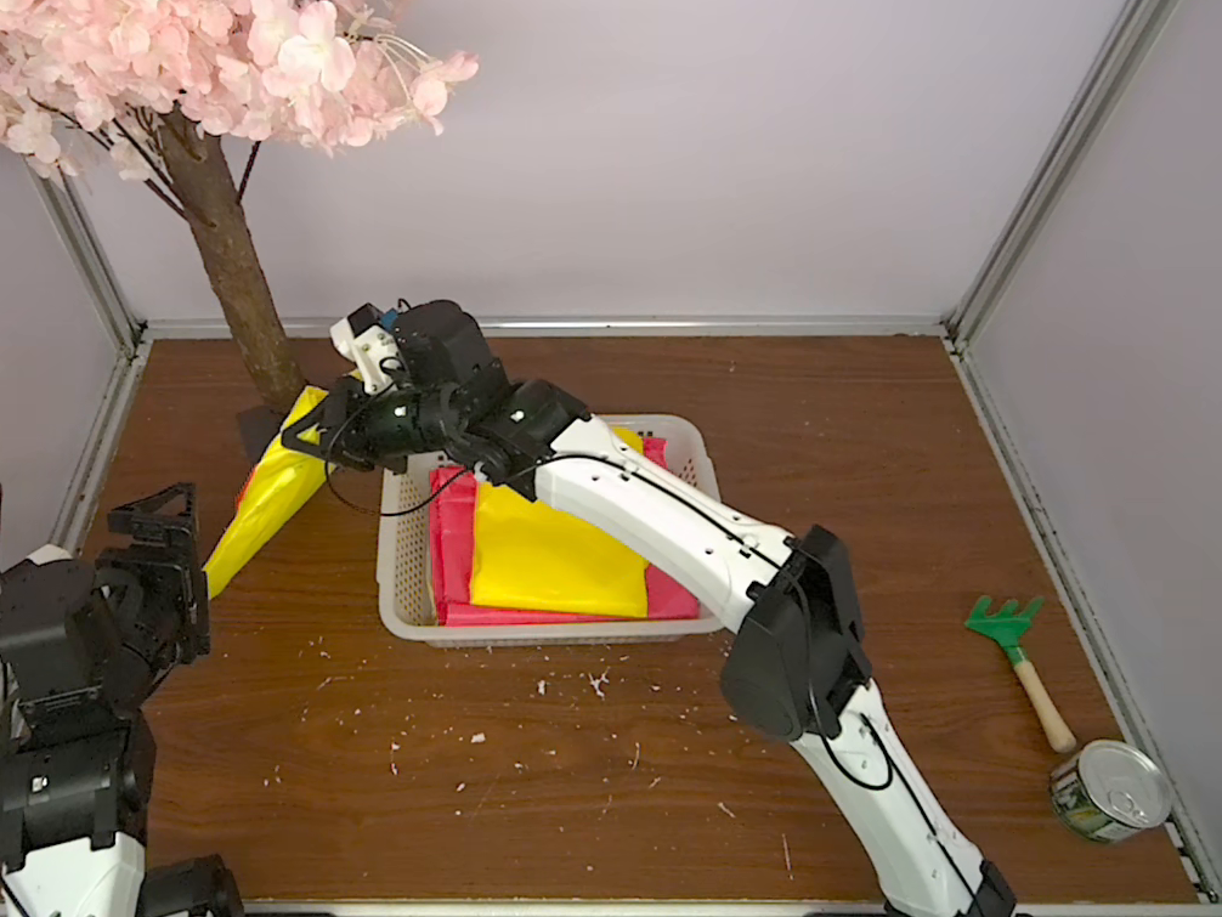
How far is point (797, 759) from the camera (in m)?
0.64
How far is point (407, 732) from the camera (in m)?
0.88
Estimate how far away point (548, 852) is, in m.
0.81
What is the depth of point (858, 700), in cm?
60.7
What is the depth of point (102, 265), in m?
1.16
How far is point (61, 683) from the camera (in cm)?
53.0
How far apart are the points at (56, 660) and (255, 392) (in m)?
0.52
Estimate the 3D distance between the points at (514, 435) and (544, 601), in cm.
26.5
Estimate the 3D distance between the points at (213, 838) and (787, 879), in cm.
52.8
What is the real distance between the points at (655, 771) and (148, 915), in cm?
45.8
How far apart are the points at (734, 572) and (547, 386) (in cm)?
20.0
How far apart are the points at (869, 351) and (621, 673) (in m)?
0.61
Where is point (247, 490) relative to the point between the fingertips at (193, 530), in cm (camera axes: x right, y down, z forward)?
3.1, -2.9, 5.1
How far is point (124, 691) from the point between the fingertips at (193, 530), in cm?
18.3
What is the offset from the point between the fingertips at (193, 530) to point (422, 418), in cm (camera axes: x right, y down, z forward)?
19.6, -9.5, -2.1
